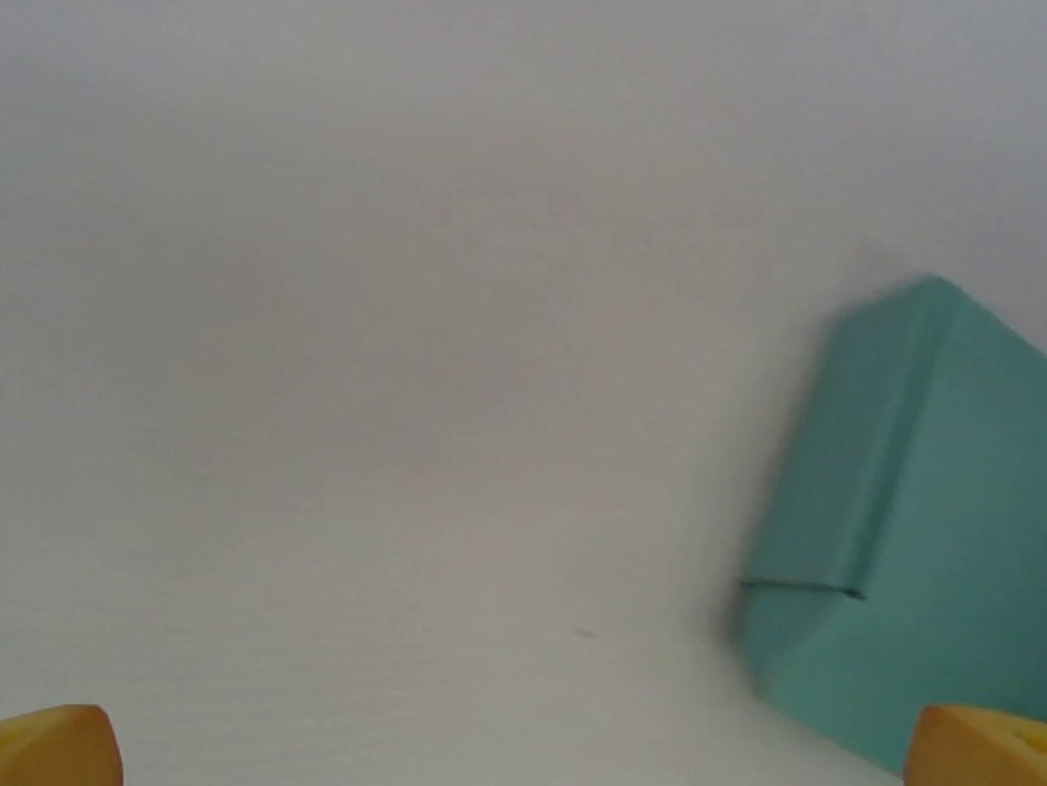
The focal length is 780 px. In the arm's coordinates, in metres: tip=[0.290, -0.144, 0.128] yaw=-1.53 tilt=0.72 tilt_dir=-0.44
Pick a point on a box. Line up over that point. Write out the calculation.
Box: at (966, 553)
Going straight down, the gripper lands at: (356, 661)
Offset right in the image ≈ 0.156 m
Offset up in the image ≈ 0.027 m
Image right, in the arm's axes = (cos(yaw), sin(yaw)) = (cos(-1.53), sin(-1.53)) = (0.041, -0.999)
Image up, in the arm's axes = (-sin(yaw), cos(yaw)) = (0.999, 0.041)
Move = offset right × image right + offset up × image up = 0.156 × (0.041, -0.999) + 0.027 × (0.999, 0.041) = (0.033, -0.155) m
Goal = tip + move = (0.290, -0.144) + (0.033, -0.155) = (0.323, -0.299) m
Length of the move = √(0.033² + (-0.155)²) = 0.158 m
Already lined up (within 0.02 m)? 0.158 ≥ 0.02, so no
